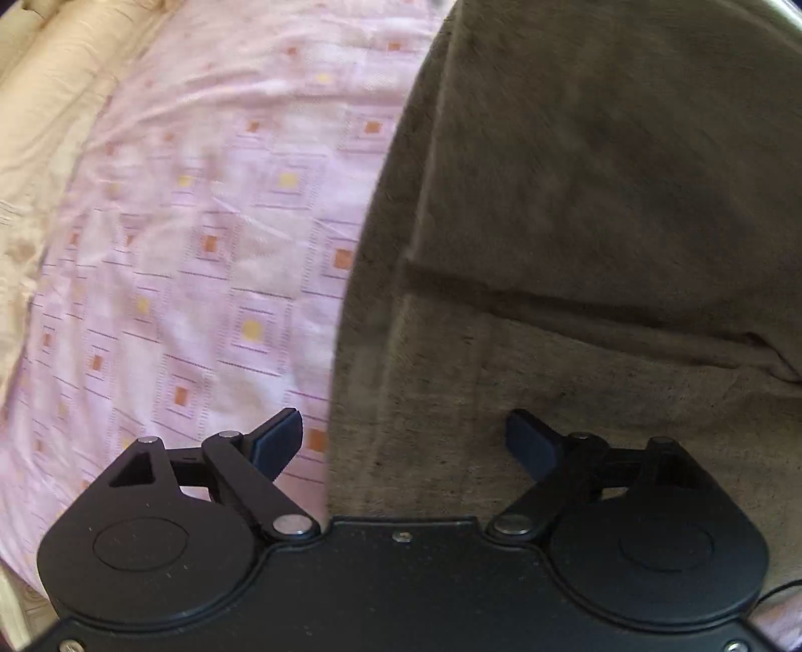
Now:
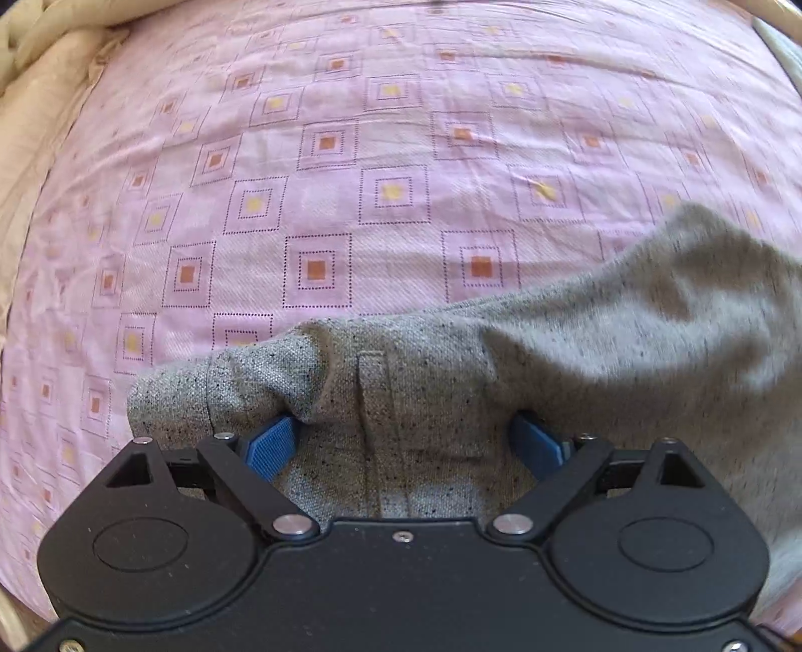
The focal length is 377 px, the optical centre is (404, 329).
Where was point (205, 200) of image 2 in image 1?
[364, 172]
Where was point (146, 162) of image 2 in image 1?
[266, 107]
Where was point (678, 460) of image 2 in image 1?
on the gripper
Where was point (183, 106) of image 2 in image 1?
[311, 53]
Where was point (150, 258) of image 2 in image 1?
[281, 227]
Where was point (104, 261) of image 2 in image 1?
[203, 216]
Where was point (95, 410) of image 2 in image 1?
[182, 404]
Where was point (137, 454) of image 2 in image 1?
on the gripper
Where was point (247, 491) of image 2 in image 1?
on the gripper
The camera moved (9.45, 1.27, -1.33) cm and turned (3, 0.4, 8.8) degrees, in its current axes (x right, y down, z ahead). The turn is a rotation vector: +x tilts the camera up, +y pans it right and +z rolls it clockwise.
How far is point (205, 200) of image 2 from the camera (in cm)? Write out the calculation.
Same point in image 1: (364, 172)
Lens distortion: too large to triangulate
Estimated depth ≈ 21.1 cm
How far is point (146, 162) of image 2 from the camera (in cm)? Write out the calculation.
Same point in image 1: (266, 107)
Lens distortion: too large to triangulate
Estimated depth ≈ 23.3 cm
